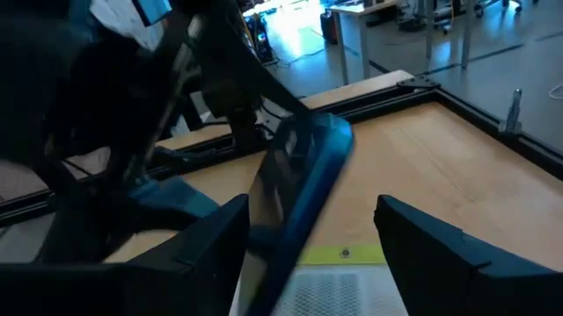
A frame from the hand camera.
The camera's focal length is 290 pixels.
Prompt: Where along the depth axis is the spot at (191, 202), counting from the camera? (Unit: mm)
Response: roughly 172 mm

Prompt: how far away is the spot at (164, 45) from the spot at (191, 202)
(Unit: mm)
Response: roughly 89 mm

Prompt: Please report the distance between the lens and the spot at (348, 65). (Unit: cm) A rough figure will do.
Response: roughly 311 cm

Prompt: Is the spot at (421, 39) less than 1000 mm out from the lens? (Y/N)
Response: N

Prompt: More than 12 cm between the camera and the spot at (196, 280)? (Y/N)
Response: N

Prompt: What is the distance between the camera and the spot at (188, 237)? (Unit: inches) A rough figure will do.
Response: roughly 3 in

